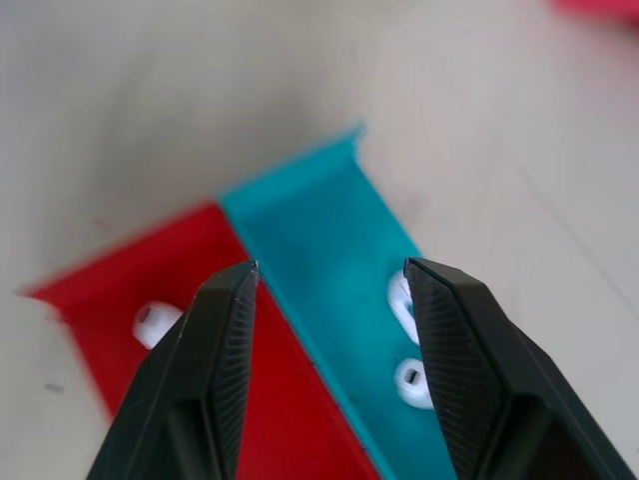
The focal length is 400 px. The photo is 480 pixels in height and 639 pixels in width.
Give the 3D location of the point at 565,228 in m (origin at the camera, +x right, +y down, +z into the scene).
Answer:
(0.149, -0.008, 0.229)

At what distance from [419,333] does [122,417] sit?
0.213 feet

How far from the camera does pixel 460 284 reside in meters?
0.08

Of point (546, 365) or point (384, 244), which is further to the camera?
point (384, 244)

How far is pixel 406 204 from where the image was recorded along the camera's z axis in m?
0.21

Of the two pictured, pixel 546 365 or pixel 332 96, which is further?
pixel 332 96

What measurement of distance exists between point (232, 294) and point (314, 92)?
0.19 m

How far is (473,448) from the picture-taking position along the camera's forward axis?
6.7cm

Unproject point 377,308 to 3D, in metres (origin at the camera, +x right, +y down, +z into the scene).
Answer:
(0.028, 0.029, 0.173)

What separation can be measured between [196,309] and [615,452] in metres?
0.07

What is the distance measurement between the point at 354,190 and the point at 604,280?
0.511 feet

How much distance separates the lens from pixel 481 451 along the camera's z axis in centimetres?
6.5

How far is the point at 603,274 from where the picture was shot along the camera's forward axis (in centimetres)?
22.3

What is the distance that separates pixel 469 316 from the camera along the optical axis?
0.07m

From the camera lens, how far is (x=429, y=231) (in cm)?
21.0

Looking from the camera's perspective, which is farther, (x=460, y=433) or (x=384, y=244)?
(x=384, y=244)

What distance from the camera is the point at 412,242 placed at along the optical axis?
19.3 cm

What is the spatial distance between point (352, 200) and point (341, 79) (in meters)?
0.09

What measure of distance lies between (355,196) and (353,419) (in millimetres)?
103

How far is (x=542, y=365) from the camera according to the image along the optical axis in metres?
0.06

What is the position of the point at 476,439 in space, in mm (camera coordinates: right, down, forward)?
(28, 33, 66)
